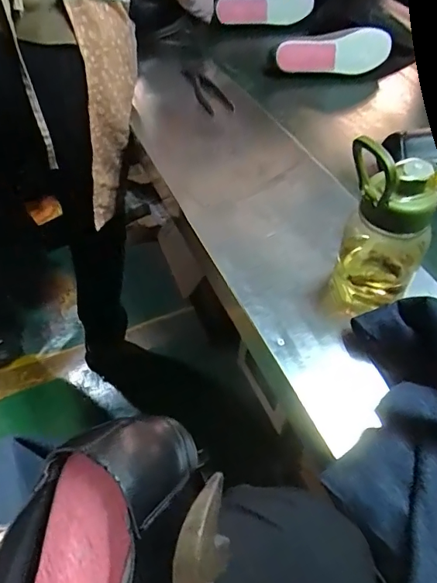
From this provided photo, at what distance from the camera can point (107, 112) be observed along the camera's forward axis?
2.418ft

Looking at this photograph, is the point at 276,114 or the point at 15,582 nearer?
the point at 15,582

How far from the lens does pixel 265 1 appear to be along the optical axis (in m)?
1.133

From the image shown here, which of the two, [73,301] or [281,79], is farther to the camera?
[73,301]

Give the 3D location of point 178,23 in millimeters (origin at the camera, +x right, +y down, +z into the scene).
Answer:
(-93, -625, 1083)

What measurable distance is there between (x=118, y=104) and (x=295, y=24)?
0.681 meters

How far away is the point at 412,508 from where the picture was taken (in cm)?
37.7

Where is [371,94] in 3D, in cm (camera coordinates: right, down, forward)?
(34.6, -44.6, 104.8)

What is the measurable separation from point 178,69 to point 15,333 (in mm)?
880

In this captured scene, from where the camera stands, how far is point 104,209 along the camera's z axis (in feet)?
2.862

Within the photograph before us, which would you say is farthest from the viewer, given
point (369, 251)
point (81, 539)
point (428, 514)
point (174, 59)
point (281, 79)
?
point (174, 59)

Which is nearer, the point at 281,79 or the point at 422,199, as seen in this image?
the point at 422,199

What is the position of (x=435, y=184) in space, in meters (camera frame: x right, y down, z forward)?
(0.216, -0.106, 0.463)

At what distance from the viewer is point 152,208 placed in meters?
1.721

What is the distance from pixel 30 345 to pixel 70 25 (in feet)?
3.113

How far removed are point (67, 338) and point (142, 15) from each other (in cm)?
88.2

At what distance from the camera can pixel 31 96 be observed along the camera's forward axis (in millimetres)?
678

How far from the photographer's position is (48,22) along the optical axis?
2.093 feet

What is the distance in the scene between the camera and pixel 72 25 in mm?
646

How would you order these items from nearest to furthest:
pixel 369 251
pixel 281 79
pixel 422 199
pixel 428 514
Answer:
pixel 428 514 < pixel 422 199 < pixel 369 251 < pixel 281 79

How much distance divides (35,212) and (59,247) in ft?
0.453

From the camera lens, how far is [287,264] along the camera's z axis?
2.035 feet

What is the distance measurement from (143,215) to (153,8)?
0.800m
